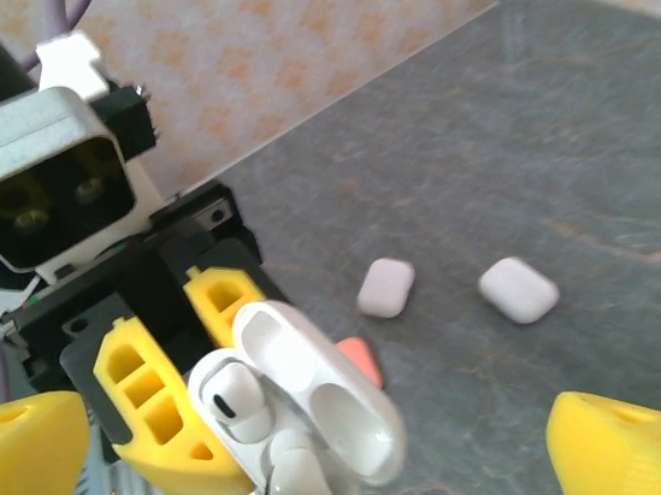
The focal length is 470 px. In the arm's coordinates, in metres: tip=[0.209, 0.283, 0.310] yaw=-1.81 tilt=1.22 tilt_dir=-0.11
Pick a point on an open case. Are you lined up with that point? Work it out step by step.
Open case: at (324, 416)
Spot straight below the gripper: (365, 466)
Error right in the picture ~ -0.009 m
Error up in the picture ~ 0.012 m
Picture right, in the arm's axes = (cos(yaw), sin(yaw)) = (cos(-1.81), sin(-1.81)) = (-0.237, -0.972)
Picture up, in the arm's axes = (-sin(yaw), cos(yaw)) = (0.972, -0.237)
Move = error right * picture right + error up * picture up = -0.009 * (-0.237, -0.972) + 0.012 * (0.972, -0.237) = (0.014, 0.006) m
Target = tip + move = (0.209, 0.283) + (0.014, 0.006) = (0.223, 0.289) m
Length of the move = sqrt(0.014**2 + 0.006**2) = 0.015 m
Lined up (within 0.02 m)? 0.015 < 0.02, so yes
